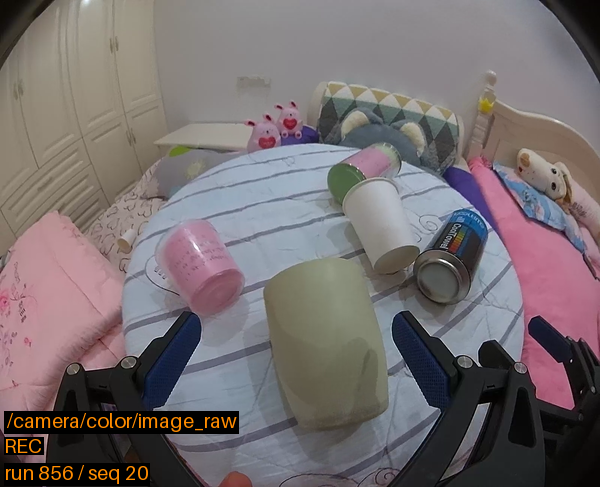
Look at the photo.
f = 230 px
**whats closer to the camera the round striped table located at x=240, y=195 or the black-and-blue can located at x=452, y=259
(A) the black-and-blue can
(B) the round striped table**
(A) the black-and-blue can

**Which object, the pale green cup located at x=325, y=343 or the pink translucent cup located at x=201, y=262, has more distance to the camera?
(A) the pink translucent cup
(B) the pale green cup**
(A) the pink translucent cup

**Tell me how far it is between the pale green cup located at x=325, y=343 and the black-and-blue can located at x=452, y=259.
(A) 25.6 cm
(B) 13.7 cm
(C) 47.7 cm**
(B) 13.7 cm

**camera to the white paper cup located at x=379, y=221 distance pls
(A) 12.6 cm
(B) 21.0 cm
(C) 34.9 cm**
(B) 21.0 cm

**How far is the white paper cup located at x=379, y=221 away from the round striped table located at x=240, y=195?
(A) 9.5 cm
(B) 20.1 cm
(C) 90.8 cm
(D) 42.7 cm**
(B) 20.1 cm

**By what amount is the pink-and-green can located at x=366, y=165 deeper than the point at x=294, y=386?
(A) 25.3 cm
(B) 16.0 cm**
(B) 16.0 cm

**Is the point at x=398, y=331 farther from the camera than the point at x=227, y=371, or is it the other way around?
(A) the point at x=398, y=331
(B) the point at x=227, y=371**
(B) the point at x=227, y=371

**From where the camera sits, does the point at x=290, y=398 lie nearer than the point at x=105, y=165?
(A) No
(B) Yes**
(B) Yes

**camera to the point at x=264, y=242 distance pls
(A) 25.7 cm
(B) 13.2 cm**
(A) 25.7 cm

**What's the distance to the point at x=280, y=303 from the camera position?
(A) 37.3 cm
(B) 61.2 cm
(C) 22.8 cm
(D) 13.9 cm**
(D) 13.9 cm

